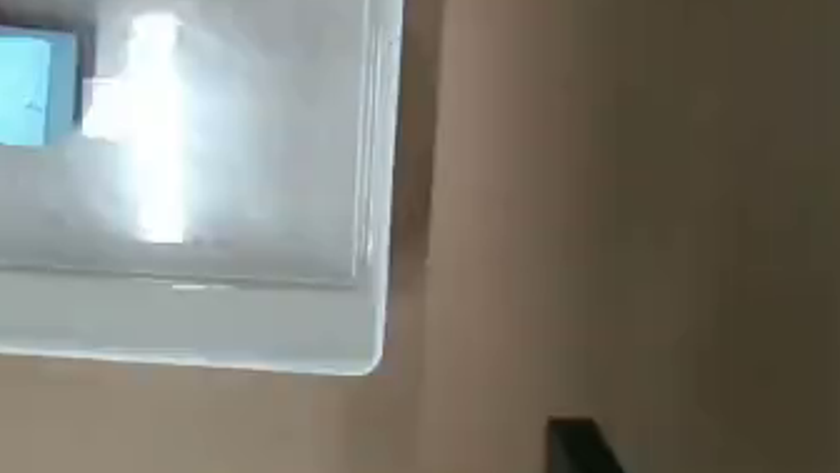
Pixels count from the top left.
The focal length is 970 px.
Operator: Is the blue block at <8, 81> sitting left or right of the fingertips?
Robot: left
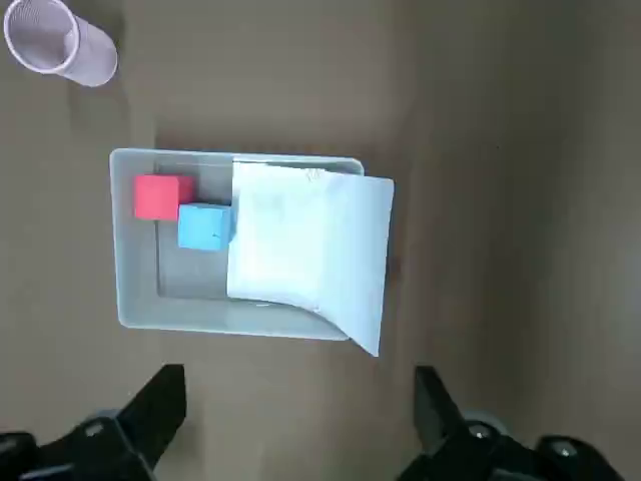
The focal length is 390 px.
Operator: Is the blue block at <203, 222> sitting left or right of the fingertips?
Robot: left
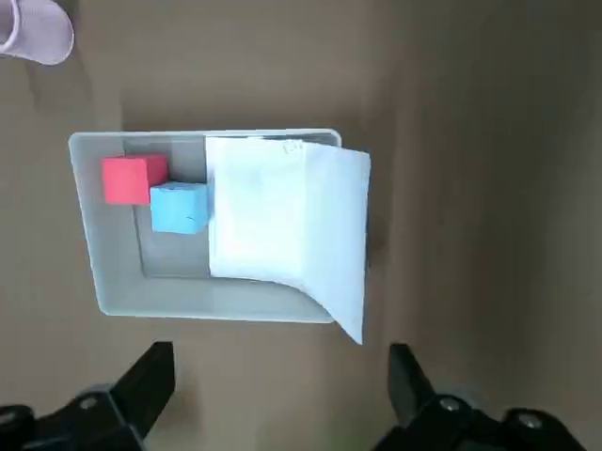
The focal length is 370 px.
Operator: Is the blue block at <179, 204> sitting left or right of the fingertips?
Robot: left
